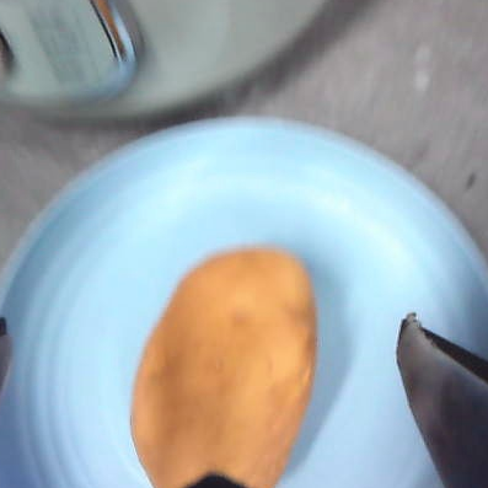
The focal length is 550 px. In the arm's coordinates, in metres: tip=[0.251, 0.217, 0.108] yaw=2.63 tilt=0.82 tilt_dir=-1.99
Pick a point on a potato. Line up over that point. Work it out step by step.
Potato: pixel (228, 369)
Going straight down, the gripper lands at: (216, 367)
Error right in the image ≈ 0.004 m
Error up in the image ≈ 0.000 m
Image right, in the arm's axes = (cos(yaw), sin(yaw)) = (cos(2.63), sin(2.63)) = (-0.872, 0.490)
Image up, in the arm's axes = (-sin(yaw), cos(yaw)) = (-0.490, -0.872)
Move = error right × image right + error up × image up = 0.004 × (-0.872, 0.490) + 0.000 × (-0.490, -0.872) = (-0.003, 0.002) m
Target = tip + move = (0.251, 0.217) + (-0.003, 0.002) = (0.248, 0.219) m
Distance to move = √((-0.003)² + 0.002²) = 0.004 m
Lined up already (within 0.02 m)? 0.004 < 0.02, so yes
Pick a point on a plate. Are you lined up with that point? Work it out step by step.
Plate: pixel (381, 216)
Going straight down, the gripper lands at: (216, 367)
Error right in the image ≈ 0.067 m
Error up in the image ≈ 0.072 m
Image right, in the arm's axes = (cos(yaw), sin(yaw)) = (cos(2.63), sin(2.63)) = (-0.872, 0.490)
Image up, in the arm's axes = (-sin(yaw), cos(yaw)) = (-0.490, -0.872)
Move = error right × image right + error up × image up = 0.067 × (-0.872, 0.490) + 0.072 × (-0.490, -0.872) = (-0.094, -0.030) m
Target = tip + move = (0.251, 0.217) + (-0.094, -0.030) = (0.157, 0.187) m
Distance to move = √((-0.094)² + (-0.030)²) = 0.099 m
Lined up (within 0.02 m)? 0.099 ≥ 0.02, so no
